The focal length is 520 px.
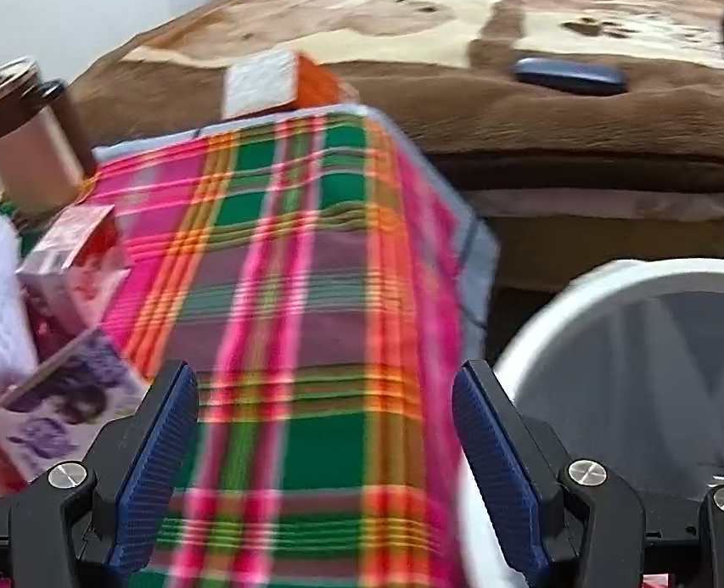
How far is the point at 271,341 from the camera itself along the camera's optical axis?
26.0 cm

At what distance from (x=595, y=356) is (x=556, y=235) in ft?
1.031

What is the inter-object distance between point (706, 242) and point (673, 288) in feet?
1.022

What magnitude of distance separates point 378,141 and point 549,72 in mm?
325

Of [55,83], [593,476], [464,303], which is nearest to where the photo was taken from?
[593,476]

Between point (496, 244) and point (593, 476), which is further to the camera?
point (496, 244)

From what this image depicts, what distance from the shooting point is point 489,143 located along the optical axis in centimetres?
51.1

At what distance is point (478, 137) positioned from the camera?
1.688 feet

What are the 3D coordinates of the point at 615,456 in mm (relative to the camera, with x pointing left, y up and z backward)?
(-155, -101, -283)

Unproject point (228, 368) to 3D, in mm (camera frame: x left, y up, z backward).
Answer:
(65, -37, -251)

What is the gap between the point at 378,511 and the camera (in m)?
0.189

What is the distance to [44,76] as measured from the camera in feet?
4.289

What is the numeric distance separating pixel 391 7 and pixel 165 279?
32.70 inches

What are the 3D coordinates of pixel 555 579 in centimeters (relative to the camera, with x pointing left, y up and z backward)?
(-3.0, -4.4, -6.7)

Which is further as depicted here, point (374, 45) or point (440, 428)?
point (374, 45)

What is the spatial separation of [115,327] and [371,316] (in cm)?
15.3

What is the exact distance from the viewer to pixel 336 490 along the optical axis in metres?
0.199

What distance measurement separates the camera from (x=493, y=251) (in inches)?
21.32

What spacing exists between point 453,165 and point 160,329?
35.8 centimetres

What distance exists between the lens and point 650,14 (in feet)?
2.545

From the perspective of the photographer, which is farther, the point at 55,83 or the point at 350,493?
the point at 55,83

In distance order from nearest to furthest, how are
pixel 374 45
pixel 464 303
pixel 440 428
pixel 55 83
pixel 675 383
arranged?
1. pixel 440 428
2. pixel 675 383
3. pixel 55 83
4. pixel 464 303
5. pixel 374 45

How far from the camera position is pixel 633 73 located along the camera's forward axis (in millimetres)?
574
